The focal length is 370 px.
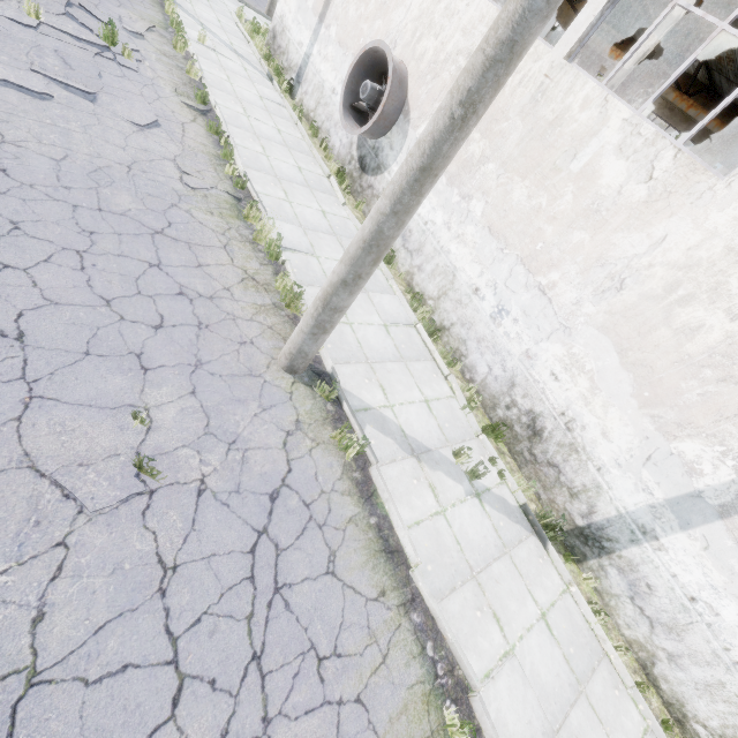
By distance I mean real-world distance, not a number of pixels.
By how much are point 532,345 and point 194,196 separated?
745 cm

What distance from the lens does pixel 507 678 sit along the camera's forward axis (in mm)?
4887

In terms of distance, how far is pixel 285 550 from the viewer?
438 cm

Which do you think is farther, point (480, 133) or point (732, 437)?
point (480, 133)

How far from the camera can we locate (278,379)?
5.81m

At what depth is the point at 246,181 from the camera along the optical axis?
27.3 ft

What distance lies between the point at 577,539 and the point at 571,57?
359 inches

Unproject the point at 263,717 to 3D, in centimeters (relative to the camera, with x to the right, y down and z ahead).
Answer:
(-98, 323, 341)

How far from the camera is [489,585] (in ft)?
18.6

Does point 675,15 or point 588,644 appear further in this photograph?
point 675,15

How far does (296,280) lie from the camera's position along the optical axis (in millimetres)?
7320

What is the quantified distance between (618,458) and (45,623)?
786cm

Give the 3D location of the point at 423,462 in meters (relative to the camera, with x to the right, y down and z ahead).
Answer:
(0.95, 1.63, 6.41)

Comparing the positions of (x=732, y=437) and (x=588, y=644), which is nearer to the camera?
(x=732, y=437)

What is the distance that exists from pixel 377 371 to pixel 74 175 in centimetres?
605

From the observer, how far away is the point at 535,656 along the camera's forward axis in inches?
211

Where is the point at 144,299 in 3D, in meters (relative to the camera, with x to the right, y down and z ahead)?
(-3.26, -1.01, 5.37)

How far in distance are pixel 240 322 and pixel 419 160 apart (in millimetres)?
3780

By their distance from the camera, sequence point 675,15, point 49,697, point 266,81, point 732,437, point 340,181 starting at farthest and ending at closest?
1. point 266,81
2. point 340,181
3. point 675,15
4. point 732,437
5. point 49,697

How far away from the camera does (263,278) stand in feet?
23.1

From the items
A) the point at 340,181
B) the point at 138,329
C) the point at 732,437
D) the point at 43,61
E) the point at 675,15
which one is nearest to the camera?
the point at 138,329

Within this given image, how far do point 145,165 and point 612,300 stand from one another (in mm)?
9039

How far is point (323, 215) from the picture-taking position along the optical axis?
988 cm
